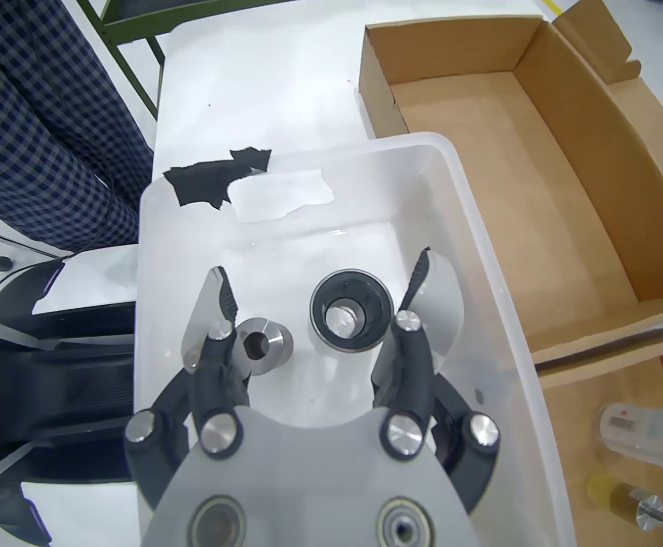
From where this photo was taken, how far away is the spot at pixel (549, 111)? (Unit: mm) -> 258
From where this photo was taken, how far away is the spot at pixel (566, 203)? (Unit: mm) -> 235
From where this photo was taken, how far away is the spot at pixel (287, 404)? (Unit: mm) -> 201
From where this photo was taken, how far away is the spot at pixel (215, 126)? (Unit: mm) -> 293
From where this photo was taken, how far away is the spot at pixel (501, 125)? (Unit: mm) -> 267
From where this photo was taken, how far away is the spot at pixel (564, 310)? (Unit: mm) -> 205
